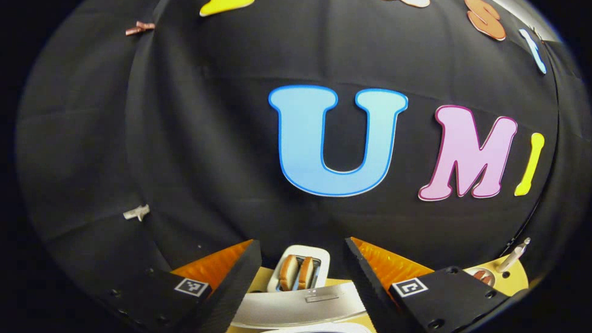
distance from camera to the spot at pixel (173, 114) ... 48 centimetres
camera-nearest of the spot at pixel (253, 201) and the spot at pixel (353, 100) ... the spot at pixel (353, 100)
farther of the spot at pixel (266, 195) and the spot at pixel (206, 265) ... the spot at pixel (266, 195)
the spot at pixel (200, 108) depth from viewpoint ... 47 centimetres
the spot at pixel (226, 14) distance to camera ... 37 centimetres
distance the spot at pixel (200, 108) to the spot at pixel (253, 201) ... 33 centimetres
